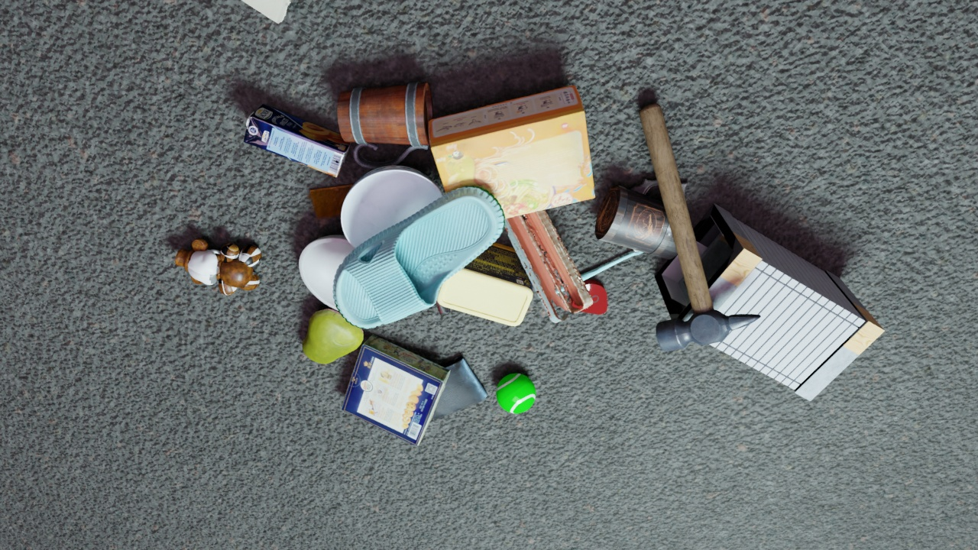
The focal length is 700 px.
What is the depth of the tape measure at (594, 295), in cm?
108.1
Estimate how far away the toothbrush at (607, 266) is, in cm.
106.0
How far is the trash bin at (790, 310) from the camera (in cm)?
100.9
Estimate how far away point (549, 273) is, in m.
0.959
